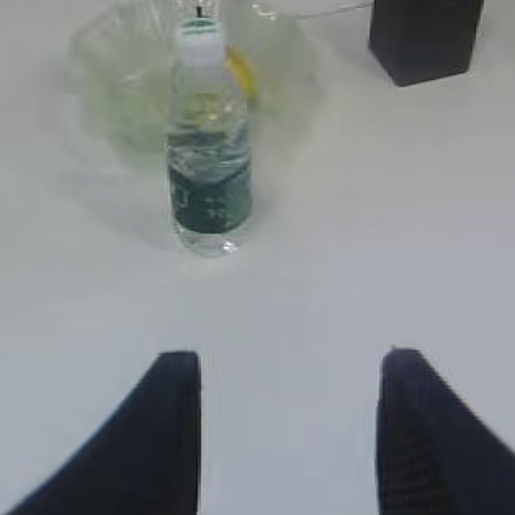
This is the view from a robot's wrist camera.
The segment joining the bottle cap at x=198, y=36 and the black pen holder at x=424, y=23 has a length of 29.3 centimetres.
From the image, the width of the bottle cap is estimated at 3.0 centimetres.
The distance from the camera to the bottle cap comes out to 47.7 centimetres.
